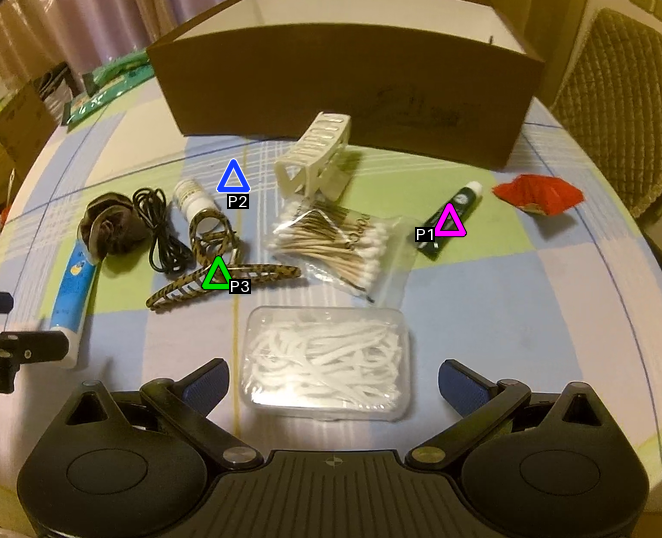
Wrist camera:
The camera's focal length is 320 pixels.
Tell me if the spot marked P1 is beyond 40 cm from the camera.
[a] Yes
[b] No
b
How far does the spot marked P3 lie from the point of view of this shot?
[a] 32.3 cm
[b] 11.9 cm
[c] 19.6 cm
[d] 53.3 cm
c
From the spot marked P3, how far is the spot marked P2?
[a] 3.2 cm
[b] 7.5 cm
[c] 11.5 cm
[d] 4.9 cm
c
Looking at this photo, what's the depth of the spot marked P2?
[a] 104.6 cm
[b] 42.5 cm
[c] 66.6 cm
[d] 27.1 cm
d
